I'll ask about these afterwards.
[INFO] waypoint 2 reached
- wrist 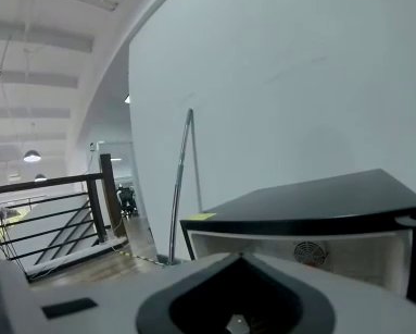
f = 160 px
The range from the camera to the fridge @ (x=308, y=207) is 0.205 m.
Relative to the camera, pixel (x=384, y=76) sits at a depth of 0.293 m.
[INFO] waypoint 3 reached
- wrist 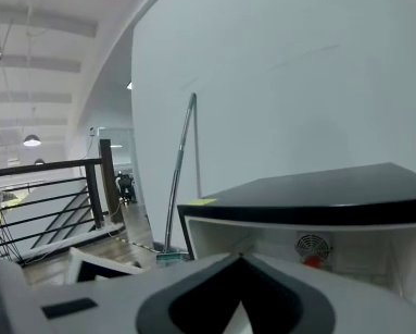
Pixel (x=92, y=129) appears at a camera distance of 4.112 m.
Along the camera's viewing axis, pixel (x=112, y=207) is 2.158 m out.
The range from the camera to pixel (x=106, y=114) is 4.385 m.
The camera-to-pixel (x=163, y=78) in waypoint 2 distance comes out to 1.031 m.
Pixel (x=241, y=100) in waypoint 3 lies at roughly 0.636 m from the camera.
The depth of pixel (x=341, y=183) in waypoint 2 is 0.284 m.
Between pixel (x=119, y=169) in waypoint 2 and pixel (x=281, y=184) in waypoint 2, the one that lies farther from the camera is pixel (x=119, y=169) in waypoint 2.
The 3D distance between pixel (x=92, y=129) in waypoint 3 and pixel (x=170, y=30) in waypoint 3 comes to 4.257 m.
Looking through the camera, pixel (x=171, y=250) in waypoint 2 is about 0.720 m away.
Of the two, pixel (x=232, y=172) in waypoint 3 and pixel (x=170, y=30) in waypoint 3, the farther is pixel (x=170, y=30) in waypoint 3.
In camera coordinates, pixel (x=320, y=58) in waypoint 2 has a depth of 0.426 m.
